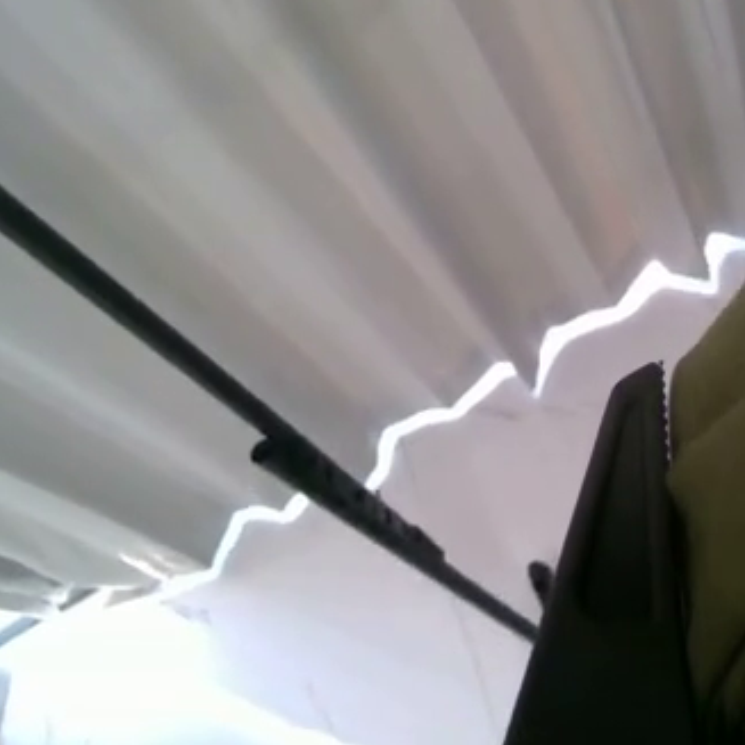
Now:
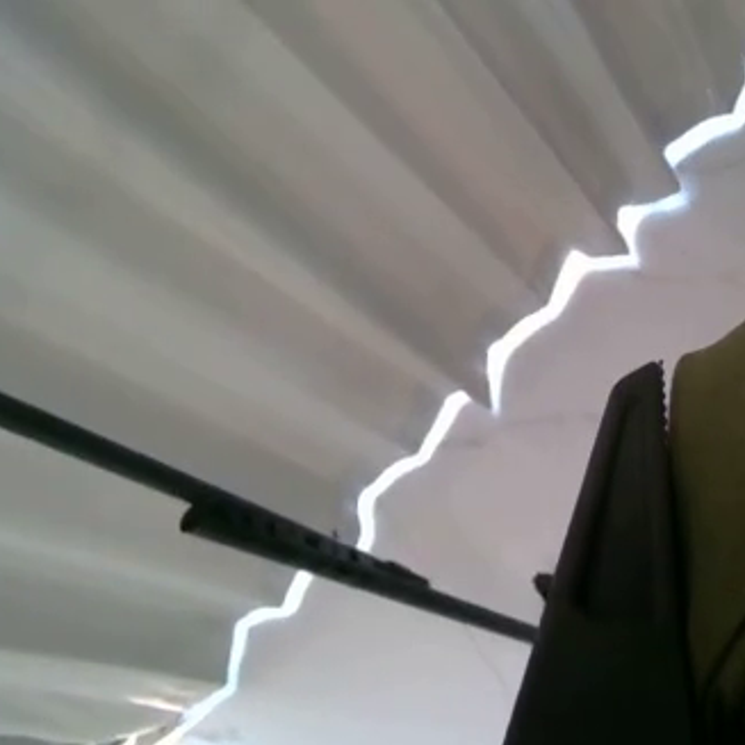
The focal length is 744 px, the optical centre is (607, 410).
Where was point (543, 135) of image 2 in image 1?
[665, 148]
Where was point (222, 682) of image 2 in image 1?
[207, 564]
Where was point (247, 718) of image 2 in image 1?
[221, 606]
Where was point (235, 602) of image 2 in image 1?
[240, 495]
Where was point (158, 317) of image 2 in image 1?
[256, 217]
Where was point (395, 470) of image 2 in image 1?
[425, 417]
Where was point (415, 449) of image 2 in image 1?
[450, 404]
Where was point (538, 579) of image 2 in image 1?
[533, 567]
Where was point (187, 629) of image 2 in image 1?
[190, 507]
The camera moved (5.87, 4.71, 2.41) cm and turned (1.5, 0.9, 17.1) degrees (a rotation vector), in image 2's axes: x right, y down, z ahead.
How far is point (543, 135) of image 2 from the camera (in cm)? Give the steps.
Match in image 1: (665, 148)
Lens distortion: small
Without the rotation = (665, 148) rotated by (-1.5, -0.9, -17.1) degrees = (577, 166)
Disparity in x = 577 - 543 = 34 px
Pixels from centre = 577 - 607 = -30 px
Depth = (focal length × move right - pixels from centre × move ahead) / disparity = (744 × 5.87 - (-30) × 2.41) / 34 = (4367.28 - (-72.3)) / 34 = 4439.58 / 34 = 130.6 cm
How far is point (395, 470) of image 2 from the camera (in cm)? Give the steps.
Match in image 1: (425, 417)
Lens distortion: small
Without the rotation = (425, 417) rotated by (-1.5, -0.9, -17.1) degrees = (426, 492)
Disparity in x = 426 - 395 = 31 px
Pixels from centre = 426 - 607 = -181 px
Depth = (focal length × move right - pixels from centre × move ahead) / disparity = (744 × 5.87 - (-181) × 2.41) / 31 = (4367.28 - (-436.21)) / 31 = 4803.49 / 31 = 155.0 cm
